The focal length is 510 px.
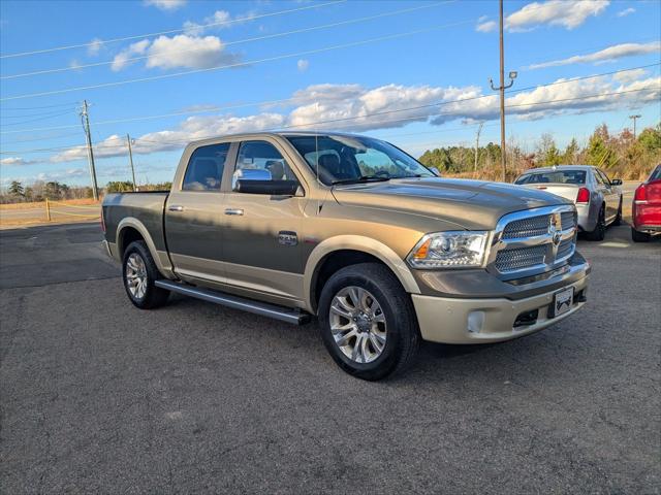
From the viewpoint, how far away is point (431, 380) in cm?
374

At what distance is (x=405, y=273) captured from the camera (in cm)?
342

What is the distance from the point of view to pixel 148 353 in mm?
4582

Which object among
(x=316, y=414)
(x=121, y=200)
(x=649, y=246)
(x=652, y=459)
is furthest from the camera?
(x=649, y=246)

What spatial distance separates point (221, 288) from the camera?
199 inches

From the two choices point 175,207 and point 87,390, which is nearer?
point 87,390

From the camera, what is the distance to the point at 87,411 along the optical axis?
340cm

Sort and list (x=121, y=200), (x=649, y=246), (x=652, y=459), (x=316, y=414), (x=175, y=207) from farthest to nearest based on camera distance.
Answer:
(x=649, y=246) → (x=121, y=200) → (x=175, y=207) → (x=316, y=414) → (x=652, y=459)

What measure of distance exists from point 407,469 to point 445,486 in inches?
8.7

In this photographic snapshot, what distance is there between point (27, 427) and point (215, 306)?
3.01 meters

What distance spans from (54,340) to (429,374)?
371 centimetres

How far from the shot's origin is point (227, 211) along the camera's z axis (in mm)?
4801

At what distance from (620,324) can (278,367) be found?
3308 millimetres

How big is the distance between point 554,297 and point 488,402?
890 millimetres

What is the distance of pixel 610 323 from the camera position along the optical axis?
194 inches

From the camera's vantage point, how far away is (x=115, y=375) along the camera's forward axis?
4.05 m

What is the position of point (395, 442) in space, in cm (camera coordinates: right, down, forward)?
(36, 110, 287)

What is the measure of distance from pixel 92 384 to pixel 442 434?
264cm

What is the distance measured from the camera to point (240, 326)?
5.29 meters

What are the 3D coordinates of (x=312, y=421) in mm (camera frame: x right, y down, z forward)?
(-112, 1080, 3162)

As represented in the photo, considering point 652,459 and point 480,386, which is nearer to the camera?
point 652,459

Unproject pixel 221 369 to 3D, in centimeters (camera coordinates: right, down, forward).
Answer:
(-88, 98, 410)

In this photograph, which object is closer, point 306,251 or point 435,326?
point 435,326
